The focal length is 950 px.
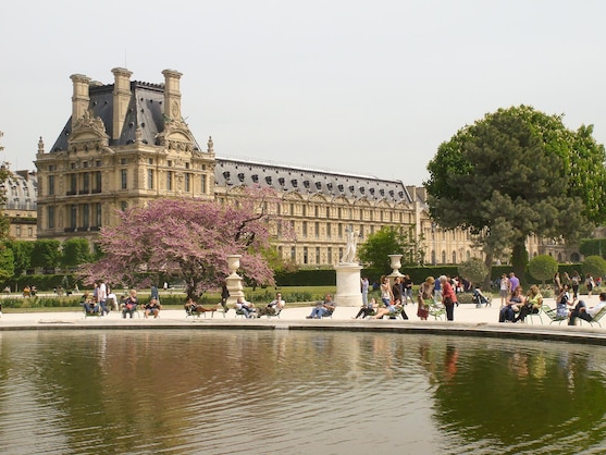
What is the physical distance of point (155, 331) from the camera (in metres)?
24.0

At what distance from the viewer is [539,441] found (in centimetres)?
955

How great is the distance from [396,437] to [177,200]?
34803 millimetres

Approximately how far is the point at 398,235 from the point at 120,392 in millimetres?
61550

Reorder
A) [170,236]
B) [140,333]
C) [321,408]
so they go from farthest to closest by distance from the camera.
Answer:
[170,236] → [140,333] → [321,408]

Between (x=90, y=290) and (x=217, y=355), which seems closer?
(x=217, y=355)

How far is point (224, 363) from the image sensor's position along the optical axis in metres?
16.2

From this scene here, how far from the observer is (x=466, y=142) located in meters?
50.5

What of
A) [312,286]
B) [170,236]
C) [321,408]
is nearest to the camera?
[321,408]

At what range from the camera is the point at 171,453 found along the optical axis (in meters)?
9.11

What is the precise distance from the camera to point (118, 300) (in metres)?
39.0

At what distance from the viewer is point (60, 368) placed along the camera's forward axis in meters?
15.7

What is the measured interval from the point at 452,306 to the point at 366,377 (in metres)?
9.98

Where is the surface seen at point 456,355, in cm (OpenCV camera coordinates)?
(273, 227, 1686)

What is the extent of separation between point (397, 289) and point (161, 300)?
50.9 ft

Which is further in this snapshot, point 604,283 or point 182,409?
point 604,283

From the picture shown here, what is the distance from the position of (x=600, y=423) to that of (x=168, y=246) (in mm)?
29210

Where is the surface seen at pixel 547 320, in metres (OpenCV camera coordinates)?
(6.33, 2.41, 24.50)

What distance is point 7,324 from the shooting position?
24902 mm

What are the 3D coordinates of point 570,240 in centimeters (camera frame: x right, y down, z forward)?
(1350, 63, 4778)

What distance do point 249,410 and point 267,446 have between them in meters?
1.99

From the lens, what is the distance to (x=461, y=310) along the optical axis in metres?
31.6

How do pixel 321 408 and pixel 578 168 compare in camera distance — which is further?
pixel 578 168
